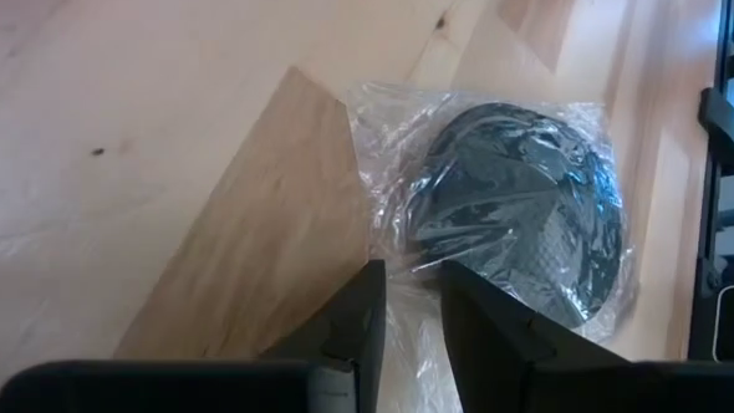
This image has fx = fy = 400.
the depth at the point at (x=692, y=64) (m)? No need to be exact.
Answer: Roughly 0.23 m.
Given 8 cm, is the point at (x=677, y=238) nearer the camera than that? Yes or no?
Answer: no
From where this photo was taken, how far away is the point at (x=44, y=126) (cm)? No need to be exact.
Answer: It's about 8 cm away.
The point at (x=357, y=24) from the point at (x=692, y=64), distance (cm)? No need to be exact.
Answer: approx 23 cm
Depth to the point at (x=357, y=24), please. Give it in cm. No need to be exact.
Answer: 11 cm or so.
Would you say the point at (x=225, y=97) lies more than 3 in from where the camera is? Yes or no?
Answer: yes
